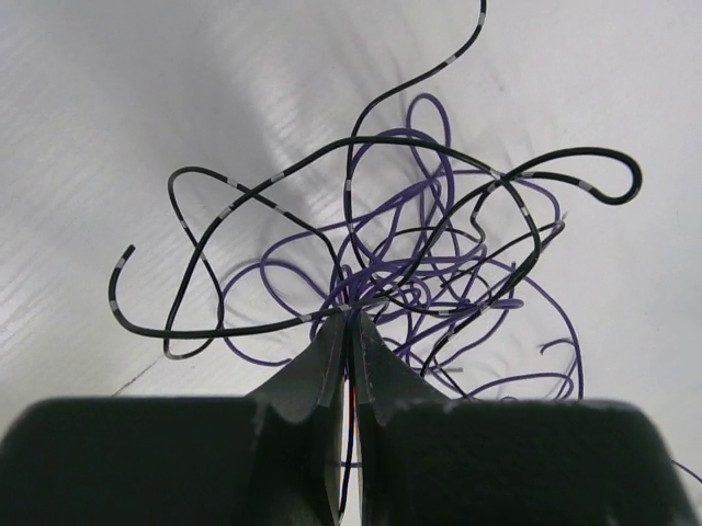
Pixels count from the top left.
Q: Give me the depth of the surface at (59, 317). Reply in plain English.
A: The surface at (59, 317) appears at a camera distance of 17 centimeters.
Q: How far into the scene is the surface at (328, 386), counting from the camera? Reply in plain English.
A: The range from the camera to the surface at (328, 386) is 8 centimeters.
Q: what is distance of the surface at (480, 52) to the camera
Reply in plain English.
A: In this image, the depth of the surface at (480, 52) is roughly 16 centimeters.
